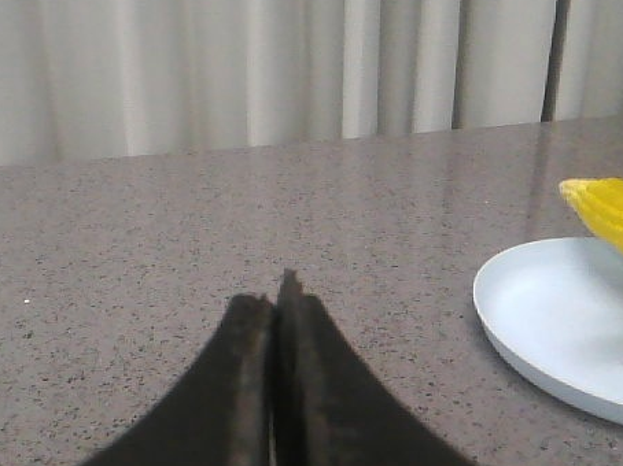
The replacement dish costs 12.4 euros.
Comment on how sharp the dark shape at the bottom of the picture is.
Blurry and out of focus.

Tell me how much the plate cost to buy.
Can't tell from the photo.

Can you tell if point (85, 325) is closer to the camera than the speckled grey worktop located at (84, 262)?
Yes.

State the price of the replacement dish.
The replacement dish costs 12.4 euros.

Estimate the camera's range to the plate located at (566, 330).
16.6 inches or so.

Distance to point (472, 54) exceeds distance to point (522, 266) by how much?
Point (472, 54) is 12.3 inches farther back.

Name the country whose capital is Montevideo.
Montevideo is the capital of Uruguay.

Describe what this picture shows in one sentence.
A speckled brownish-grey surface holds a white plate with a yellow object at the right edge, with pale vertical folds behind and a dark, blurry gripper in the foreground.

